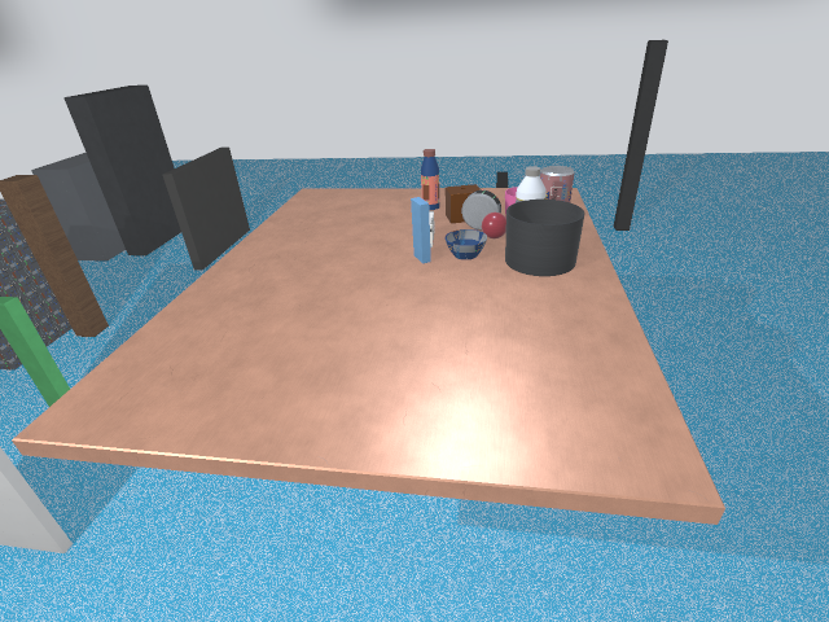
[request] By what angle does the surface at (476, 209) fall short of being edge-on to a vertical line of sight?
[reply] 0 deg.
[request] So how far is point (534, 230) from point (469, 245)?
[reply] 13.3 cm.
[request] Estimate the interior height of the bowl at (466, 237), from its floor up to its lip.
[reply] 3.7 cm.
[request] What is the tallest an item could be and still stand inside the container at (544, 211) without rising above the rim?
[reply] 9.7 cm.
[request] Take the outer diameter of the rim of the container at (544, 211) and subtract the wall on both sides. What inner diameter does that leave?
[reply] 13.5 cm.
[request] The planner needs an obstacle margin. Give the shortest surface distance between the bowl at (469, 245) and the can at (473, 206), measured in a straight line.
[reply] 9.0 cm.
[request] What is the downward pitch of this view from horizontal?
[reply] 32 deg.
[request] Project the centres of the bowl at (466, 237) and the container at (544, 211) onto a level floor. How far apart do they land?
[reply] 14.8 cm.
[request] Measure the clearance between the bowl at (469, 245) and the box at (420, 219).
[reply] 3.5 cm.
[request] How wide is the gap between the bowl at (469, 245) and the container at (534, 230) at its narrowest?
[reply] 3.7 cm.
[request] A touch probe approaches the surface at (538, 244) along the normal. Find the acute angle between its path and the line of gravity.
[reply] 89 deg.
